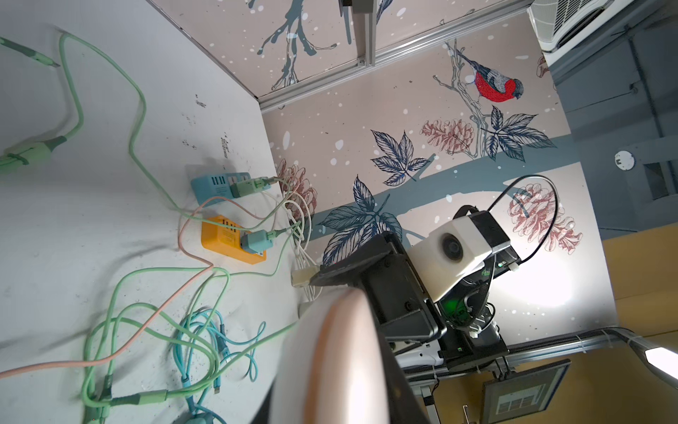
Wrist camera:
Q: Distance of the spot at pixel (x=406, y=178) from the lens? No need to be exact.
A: 0.82 m
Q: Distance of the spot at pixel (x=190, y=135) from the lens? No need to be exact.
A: 0.43 m
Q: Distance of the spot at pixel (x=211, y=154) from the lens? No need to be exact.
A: 0.48 m
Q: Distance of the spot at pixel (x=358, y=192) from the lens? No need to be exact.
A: 0.85 m
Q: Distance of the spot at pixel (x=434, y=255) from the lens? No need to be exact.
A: 0.20 m
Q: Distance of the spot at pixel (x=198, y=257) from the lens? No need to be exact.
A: 0.37 m
